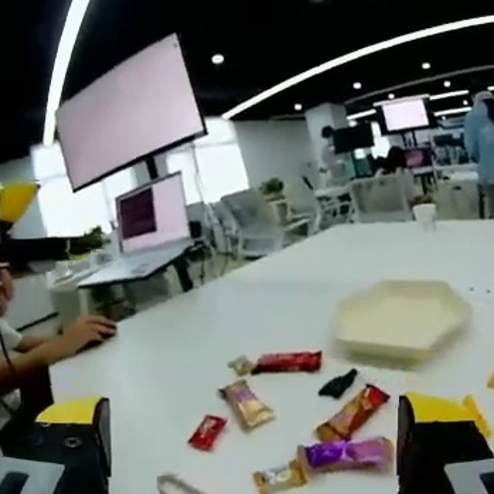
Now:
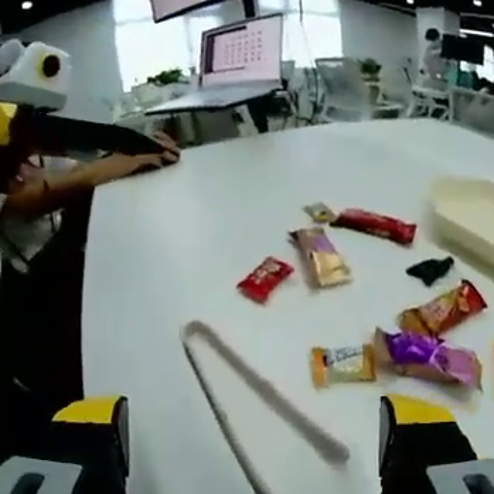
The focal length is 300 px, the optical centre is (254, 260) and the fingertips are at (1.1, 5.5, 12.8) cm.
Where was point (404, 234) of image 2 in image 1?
[311, 363]
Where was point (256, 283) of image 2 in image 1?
[202, 437]
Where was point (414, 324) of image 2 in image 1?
[327, 434]
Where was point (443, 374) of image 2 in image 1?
[355, 462]
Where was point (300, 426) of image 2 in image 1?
out of view
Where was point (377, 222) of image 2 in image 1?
[287, 361]
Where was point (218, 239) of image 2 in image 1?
[165, 406]
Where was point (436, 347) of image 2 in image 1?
[344, 446]
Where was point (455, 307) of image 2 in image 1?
[359, 409]
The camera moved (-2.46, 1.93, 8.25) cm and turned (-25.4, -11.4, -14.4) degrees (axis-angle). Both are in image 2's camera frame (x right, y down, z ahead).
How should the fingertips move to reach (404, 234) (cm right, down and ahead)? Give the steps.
In image 1: (311, 363)
Lens distortion: too large to triangulate
Depth ~ 28.4 cm
Right of the camera ~ 15.5 cm
Down from the camera ~ -2.7 cm
Offset = (right, down, depth) - fingertips = (15.5, -2.7, 28.4) - (1.1, 5.5, 12.8) = (14.4, -8.2, 15.6) cm
Is that point where the fingertips would close? no
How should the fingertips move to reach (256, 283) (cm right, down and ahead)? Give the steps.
In image 1: (202, 437)
Lens distortion: too large to triangulate
Depth ~ 24.5 cm
Right of the camera = (x - centre x) * depth / focal length = (256 - 254) * 24.5 / 300 = 0.2 cm
Down from the camera = (y - centre y) * depth / focal length = (283 - 260) * 24.5 / 300 = 1.9 cm
Offset = (right, down, depth) - fingertips = (0.2, 1.9, 24.5) - (1.1, 5.5, 12.8) = (-0.9, -3.6, 11.7) cm
Is that point where the fingertips would close? no
